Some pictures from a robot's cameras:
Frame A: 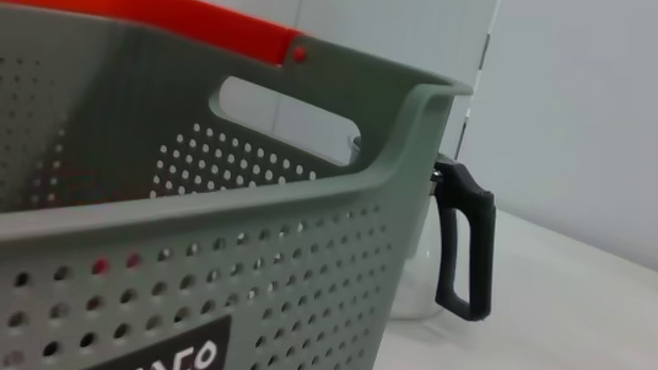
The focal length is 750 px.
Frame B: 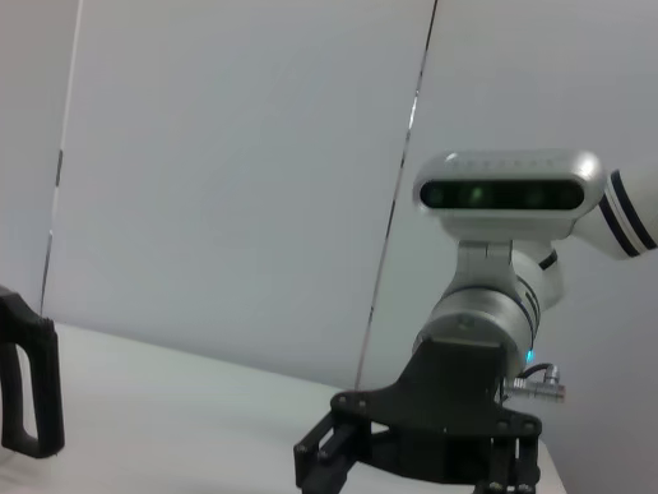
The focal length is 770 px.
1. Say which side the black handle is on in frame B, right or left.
Left
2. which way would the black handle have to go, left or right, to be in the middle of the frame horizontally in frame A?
Left
